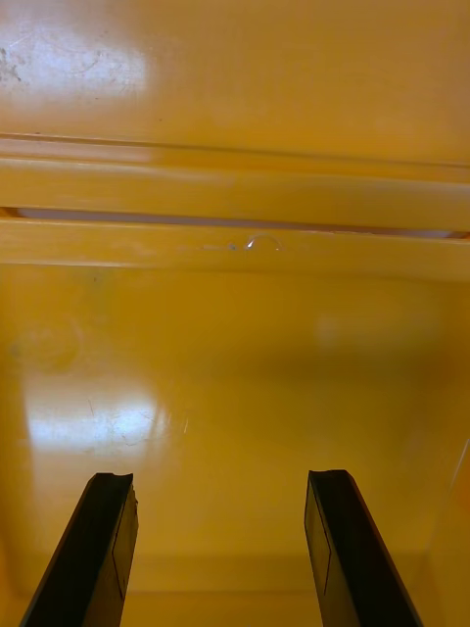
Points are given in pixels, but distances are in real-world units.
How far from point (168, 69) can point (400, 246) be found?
0.117 metres

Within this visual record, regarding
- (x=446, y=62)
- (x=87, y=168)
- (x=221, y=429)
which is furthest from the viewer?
(x=221, y=429)

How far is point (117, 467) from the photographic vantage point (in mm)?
237

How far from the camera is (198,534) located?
0.860ft

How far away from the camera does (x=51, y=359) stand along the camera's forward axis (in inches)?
8.15

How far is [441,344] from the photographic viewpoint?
211 millimetres

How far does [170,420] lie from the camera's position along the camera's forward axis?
22.5cm

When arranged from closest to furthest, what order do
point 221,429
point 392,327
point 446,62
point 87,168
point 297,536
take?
point 87,168 < point 446,62 < point 392,327 < point 221,429 < point 297,536

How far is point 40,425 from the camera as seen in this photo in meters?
0.224

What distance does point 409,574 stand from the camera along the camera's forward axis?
286 millimetres

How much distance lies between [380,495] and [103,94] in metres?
0.281

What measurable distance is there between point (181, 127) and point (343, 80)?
7.2cm

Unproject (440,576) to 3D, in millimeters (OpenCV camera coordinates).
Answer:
(152, 193, 269)

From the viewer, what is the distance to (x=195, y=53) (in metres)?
0.156

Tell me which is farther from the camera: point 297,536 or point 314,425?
point 297,536

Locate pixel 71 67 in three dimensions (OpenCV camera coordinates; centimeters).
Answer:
(-6.3, -9.8, 15.7)

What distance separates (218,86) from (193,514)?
251 mm

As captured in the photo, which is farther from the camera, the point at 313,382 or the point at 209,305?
the point at 313,382

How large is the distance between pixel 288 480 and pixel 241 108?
0.216m

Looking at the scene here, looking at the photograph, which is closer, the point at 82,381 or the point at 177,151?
the point at 177,151

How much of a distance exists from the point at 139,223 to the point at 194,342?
0.098m

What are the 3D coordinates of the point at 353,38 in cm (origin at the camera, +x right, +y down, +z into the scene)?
(5.3, -10.9, 15.6)

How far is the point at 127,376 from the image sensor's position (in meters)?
0.213
